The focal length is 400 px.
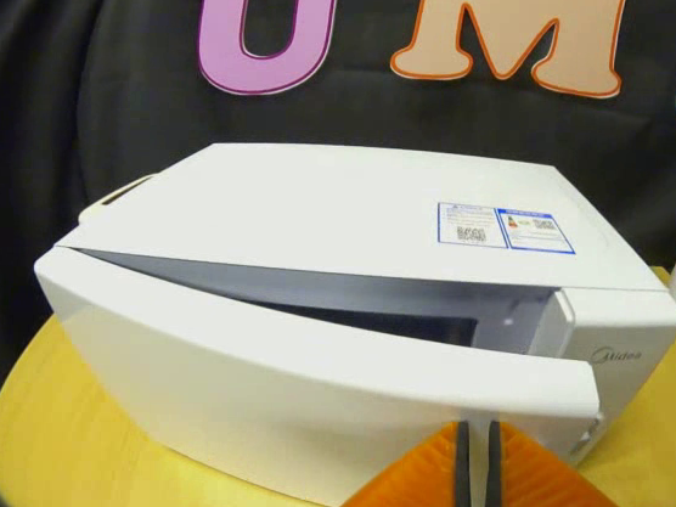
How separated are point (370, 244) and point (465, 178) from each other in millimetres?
134

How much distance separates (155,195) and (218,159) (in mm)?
86

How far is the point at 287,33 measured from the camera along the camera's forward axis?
1.709ft

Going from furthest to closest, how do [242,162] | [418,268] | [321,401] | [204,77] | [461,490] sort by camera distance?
[204,77]
[242,162]
[418,268]
[321,401]
[461,490]

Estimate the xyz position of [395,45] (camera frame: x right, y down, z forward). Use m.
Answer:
(0.055, -0.334, 0.480)

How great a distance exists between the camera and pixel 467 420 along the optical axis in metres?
0.13

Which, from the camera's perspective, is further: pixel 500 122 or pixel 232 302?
pixel 500 122

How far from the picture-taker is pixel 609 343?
0.491ft

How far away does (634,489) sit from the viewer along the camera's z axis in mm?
214

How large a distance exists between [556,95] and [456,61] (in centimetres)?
15.3

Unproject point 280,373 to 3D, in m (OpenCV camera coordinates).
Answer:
(-0.025, 0.052, 0.146)

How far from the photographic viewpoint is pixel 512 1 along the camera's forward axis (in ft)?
1.27

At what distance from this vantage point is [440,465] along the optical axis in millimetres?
101

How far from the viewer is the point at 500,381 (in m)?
0.13

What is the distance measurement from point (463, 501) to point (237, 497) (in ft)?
0.99

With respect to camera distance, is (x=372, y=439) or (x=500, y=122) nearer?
(x=372, y=439)

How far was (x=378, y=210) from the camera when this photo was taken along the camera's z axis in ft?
0.79
